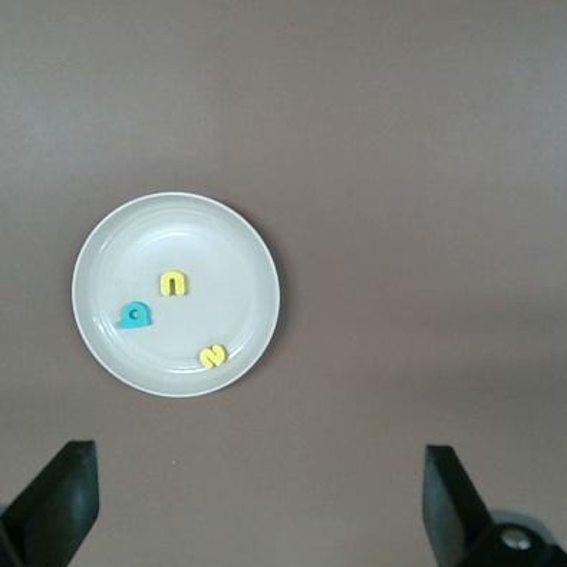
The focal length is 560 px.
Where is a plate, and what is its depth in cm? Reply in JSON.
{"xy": [172, 335], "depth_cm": 55.4}
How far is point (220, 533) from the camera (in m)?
0.583
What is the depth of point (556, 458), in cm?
57.0
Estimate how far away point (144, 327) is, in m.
0.553
